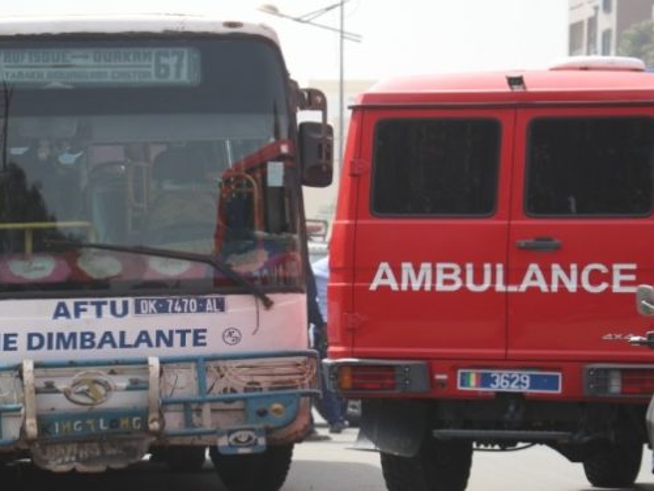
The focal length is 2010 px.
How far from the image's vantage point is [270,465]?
487 inches

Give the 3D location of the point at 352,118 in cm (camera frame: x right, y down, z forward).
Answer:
(14, -68, 1076)

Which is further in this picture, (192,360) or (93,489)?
(93,489)

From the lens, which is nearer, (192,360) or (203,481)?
(192,360)

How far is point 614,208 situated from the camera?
34.7 ft

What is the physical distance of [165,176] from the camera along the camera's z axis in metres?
11.0

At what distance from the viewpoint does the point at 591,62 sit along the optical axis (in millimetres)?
11786

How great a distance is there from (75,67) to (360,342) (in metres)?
2.18

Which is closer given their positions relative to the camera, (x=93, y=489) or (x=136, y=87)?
(x=136, y=87)

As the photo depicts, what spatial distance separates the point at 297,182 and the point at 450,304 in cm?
121

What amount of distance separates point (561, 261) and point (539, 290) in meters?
0.19

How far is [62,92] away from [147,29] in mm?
582

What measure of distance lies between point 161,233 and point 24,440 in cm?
134

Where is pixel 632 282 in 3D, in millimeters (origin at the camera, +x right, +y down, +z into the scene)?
(1584, 190, 10466)

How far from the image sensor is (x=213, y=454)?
41.4ft

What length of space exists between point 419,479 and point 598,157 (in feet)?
6.68

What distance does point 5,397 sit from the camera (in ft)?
35.2

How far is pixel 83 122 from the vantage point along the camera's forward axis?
1099cm

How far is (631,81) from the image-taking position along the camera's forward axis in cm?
1065

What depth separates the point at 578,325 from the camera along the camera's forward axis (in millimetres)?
10531

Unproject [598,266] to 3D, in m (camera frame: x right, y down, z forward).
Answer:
(1.42, 0.11, 10.52)
